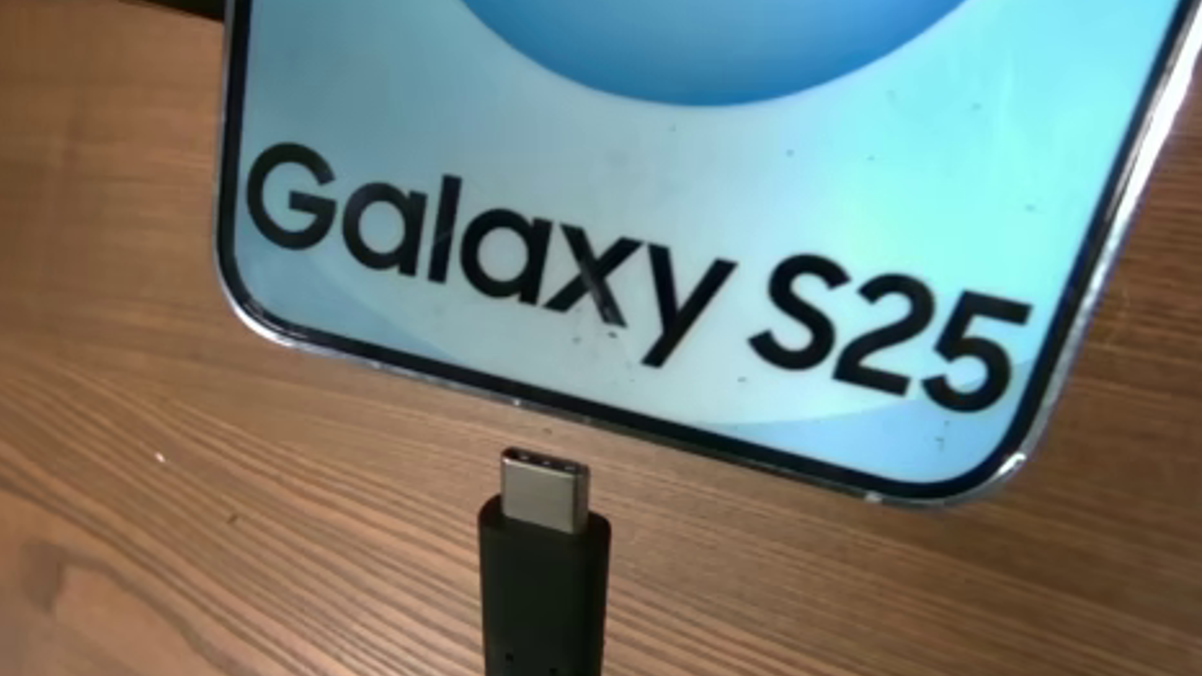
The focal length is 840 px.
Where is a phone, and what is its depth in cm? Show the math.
Position in the image: (702, 207)
Edges: (217, 234), (1120, 234)
Span in the image = 1120 - 217 = 903 px
True span ~ 7.0 cm
Depth = focal length * true span / span in the image = 840 * 7.0 / 903 = 6.5 cm
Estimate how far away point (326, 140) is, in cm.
6.9
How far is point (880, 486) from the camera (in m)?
0.063
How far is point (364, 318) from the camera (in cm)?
7.2
